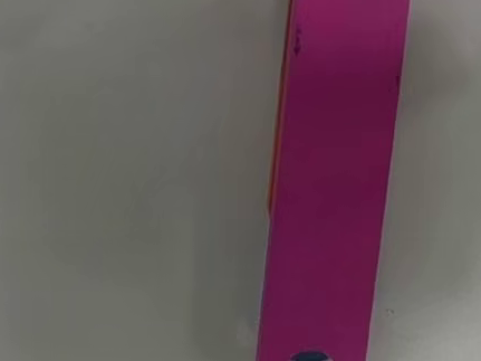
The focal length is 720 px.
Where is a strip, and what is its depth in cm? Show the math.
Position in the image: (342, 87)
Edges: (283, 60), (402, 73)
Span in pixels = sqrt((402 - 283)^2 + (73 - 60)^2) = 120 px
Physical span ≈ 2.0 cm
Depth = focal length * physical span / span in pixels = 720 * 2.0 / 120 = 12.0 cm
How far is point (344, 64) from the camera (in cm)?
12.0
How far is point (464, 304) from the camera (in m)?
0.143
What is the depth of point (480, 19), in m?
0.137
